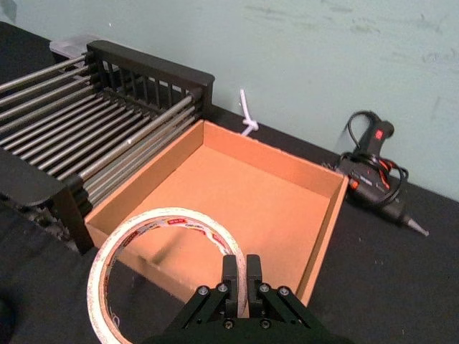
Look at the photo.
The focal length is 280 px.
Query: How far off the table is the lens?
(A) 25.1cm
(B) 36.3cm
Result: A
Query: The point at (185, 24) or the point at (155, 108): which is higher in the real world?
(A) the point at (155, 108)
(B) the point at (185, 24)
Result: B
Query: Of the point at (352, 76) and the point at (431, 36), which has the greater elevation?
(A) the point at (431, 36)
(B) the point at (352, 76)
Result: A
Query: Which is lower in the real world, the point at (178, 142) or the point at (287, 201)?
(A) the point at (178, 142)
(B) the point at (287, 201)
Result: B
